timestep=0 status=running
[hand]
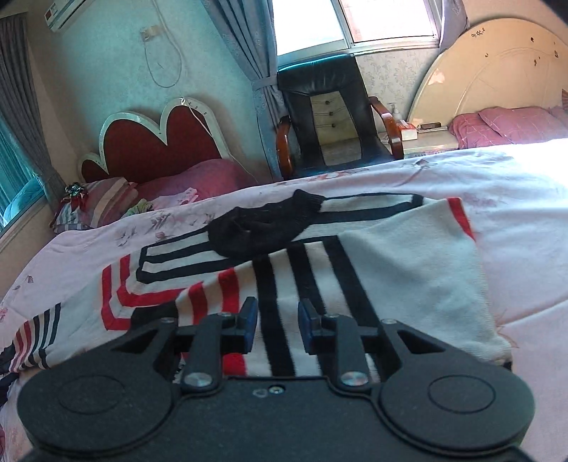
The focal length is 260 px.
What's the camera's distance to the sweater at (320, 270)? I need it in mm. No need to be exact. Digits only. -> 249
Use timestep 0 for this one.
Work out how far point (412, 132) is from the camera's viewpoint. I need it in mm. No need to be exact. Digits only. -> 1231
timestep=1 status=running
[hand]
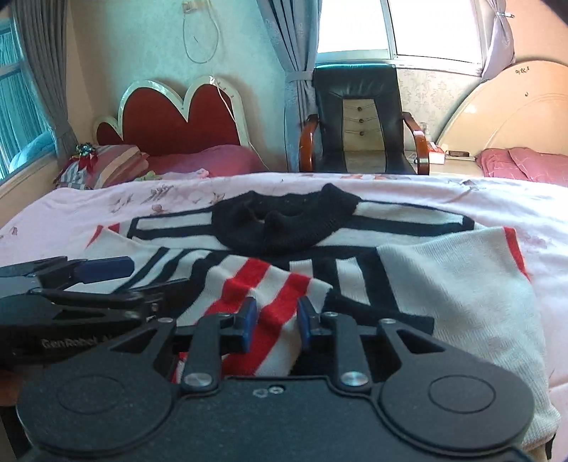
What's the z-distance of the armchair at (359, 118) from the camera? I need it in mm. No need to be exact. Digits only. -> 1231
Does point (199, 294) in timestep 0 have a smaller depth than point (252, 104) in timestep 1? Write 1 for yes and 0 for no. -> 1
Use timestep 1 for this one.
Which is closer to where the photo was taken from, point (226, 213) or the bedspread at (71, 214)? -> point (226, 213)
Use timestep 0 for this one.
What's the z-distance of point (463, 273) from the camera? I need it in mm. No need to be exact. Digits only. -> 180
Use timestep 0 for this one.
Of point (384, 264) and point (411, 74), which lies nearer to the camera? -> point (384, 264)
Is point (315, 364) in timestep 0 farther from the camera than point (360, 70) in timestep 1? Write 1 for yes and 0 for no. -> 0
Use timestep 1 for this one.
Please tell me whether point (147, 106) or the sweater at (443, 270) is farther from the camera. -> point (147, 106)
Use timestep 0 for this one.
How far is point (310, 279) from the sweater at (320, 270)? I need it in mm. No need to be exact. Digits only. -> 12
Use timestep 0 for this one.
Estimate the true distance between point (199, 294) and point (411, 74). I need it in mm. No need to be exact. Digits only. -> 1637
